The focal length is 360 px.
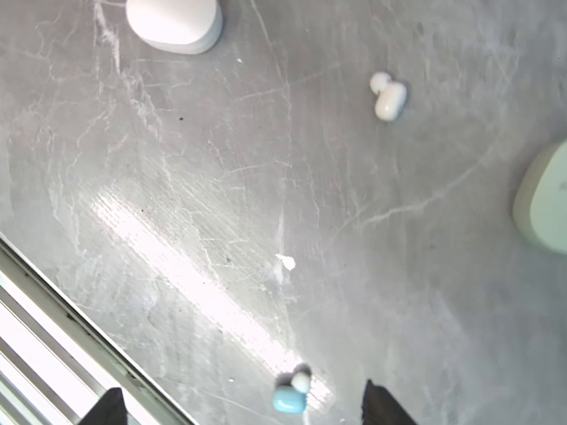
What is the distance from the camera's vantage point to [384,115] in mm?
221

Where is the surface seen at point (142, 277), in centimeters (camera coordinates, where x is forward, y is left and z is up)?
(24.9, 10.0, -4.2)

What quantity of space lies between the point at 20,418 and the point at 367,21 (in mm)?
361

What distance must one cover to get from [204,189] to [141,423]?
0.533 ft

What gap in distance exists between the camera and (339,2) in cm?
23.0

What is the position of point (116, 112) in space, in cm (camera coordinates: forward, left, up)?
(24.4, 11.9, 6.6)

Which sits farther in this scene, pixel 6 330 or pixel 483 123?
pixel 6 330

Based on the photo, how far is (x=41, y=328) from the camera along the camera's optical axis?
0.847 feet

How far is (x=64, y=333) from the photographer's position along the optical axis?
0.842 ft

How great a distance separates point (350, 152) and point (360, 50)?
0.196 feet

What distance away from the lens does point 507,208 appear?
23.0 cm

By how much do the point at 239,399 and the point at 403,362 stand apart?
109mm

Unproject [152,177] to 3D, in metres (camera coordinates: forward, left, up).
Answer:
(0.244, 0.092, 0.023)

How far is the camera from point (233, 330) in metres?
0.246

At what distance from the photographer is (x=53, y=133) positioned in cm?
24.9

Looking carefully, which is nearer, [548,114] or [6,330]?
[548,114]

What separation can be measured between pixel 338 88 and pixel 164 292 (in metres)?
0.172

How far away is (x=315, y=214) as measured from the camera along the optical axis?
9.35 inches

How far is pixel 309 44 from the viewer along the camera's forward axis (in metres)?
0.233

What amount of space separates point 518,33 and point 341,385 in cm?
22.5
